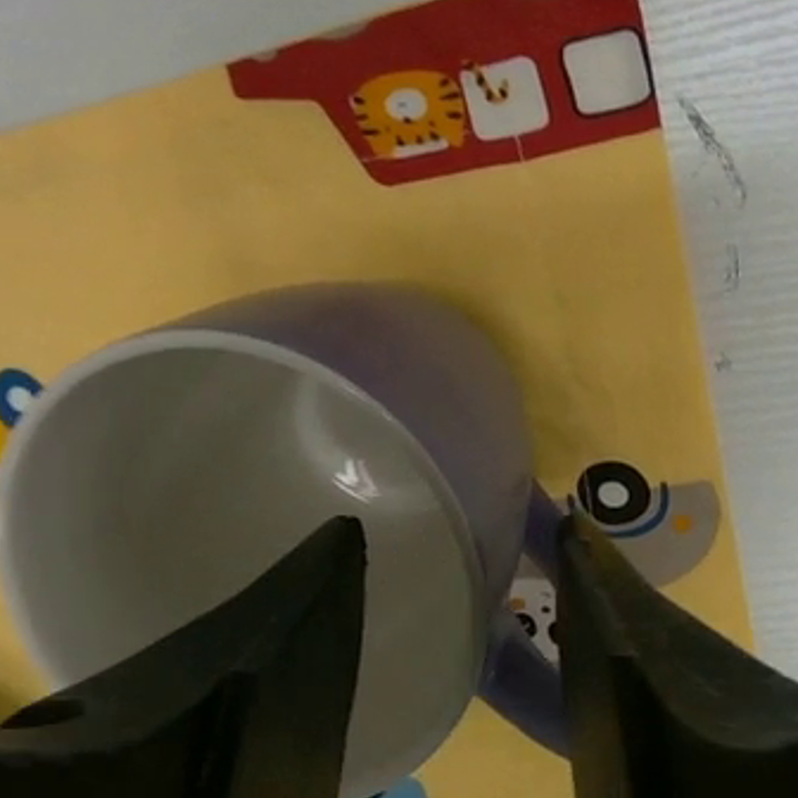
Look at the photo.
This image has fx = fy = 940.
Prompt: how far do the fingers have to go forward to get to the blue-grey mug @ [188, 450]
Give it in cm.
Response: 3.8 centimeters

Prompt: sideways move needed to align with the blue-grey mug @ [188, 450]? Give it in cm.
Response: 5.7 centimeters to the left

